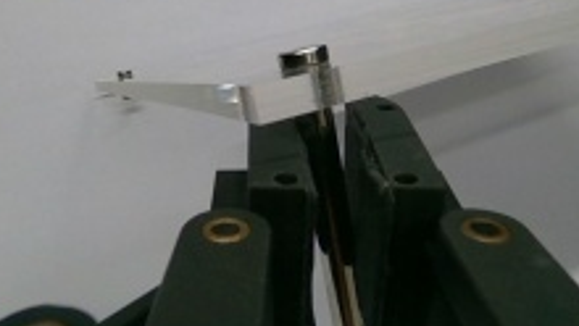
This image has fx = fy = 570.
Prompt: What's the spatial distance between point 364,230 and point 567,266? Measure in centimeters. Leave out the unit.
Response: 17.6

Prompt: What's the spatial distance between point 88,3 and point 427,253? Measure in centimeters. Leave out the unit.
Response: 35.2

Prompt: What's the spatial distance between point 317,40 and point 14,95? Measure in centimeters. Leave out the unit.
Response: 17.6

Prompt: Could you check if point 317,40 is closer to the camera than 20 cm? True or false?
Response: False.

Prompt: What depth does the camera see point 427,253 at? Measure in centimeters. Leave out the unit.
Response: 7.9

